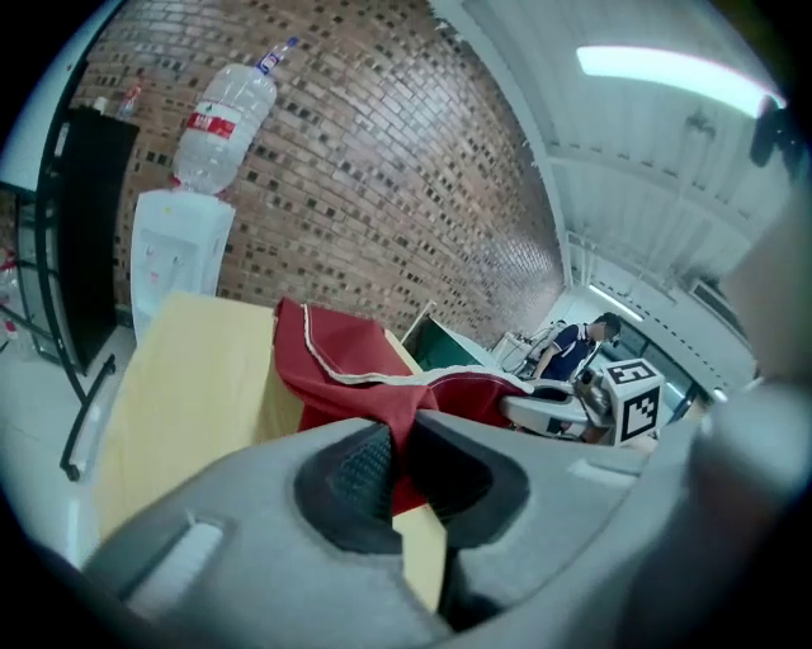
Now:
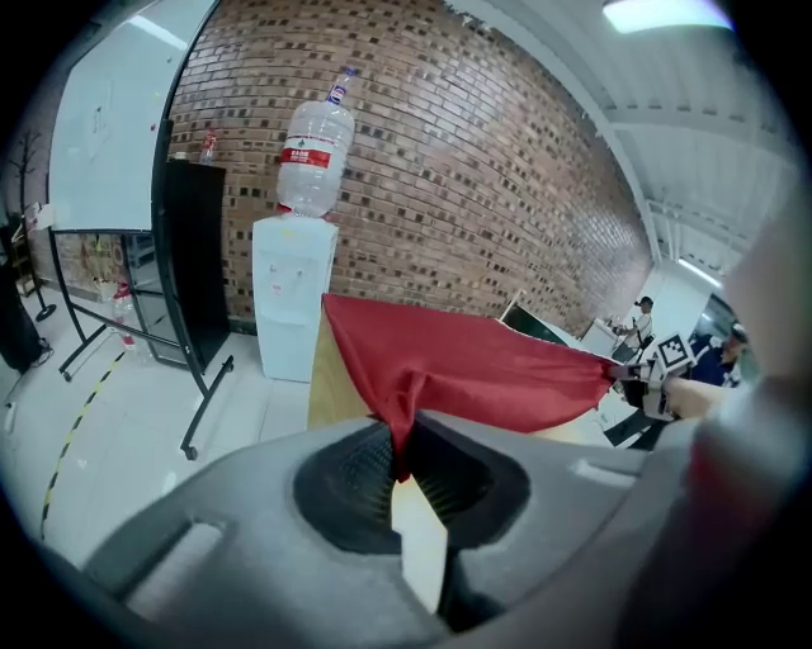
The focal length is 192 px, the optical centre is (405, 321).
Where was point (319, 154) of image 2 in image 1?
[224, 123]
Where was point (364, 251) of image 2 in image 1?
[264, 241]
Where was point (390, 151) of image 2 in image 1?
[311, 135]
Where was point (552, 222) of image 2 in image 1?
[471, 239]
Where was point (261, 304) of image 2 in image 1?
[138, 294]
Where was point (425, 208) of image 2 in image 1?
[339, 203]
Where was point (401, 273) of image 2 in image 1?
[305, 271]
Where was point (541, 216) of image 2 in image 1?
[460, 231]
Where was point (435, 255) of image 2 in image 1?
[345, 256]
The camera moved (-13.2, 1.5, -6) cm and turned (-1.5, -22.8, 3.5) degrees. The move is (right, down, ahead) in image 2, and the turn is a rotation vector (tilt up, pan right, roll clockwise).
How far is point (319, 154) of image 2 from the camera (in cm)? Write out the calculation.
Same point in image 1: (224, 123)
Lens distortion: too large to triangulate
Estimated depth ≈ 51.1 cm
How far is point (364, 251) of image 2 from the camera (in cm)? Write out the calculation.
Same point in image 1: (264, 241)
Lens distortion: too large to triangulate
Estimated depth ≈ 108.0 cm
